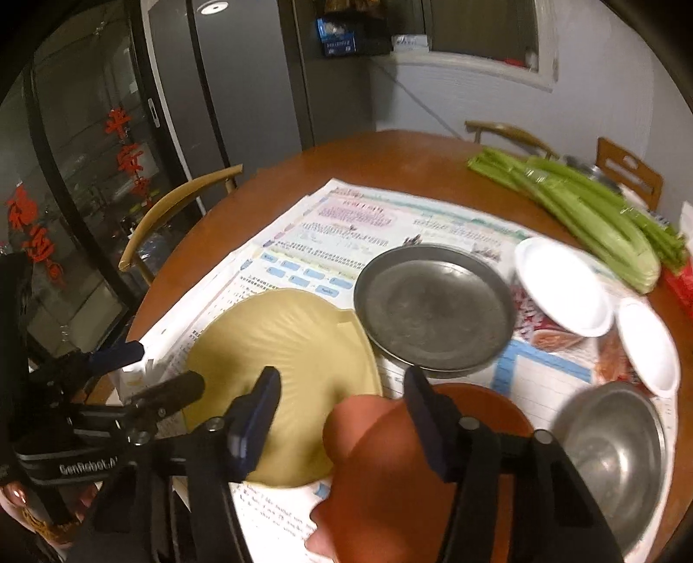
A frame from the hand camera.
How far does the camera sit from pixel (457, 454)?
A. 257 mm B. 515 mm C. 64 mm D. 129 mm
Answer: C. 64 mm
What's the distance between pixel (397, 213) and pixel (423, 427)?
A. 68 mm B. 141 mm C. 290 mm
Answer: C. 290 mm
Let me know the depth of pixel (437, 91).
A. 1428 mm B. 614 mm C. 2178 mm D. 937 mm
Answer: D. 937 mm
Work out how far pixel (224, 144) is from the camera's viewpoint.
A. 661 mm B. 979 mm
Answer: B. 979 mm
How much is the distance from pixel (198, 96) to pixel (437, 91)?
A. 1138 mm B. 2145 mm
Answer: A. 1138 mm
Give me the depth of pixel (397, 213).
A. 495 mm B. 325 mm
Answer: B. 325 mm
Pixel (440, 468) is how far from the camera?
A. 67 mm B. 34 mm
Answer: A. 67 mm
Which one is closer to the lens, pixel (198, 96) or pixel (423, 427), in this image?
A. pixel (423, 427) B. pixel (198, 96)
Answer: A. pixel (423, 427)
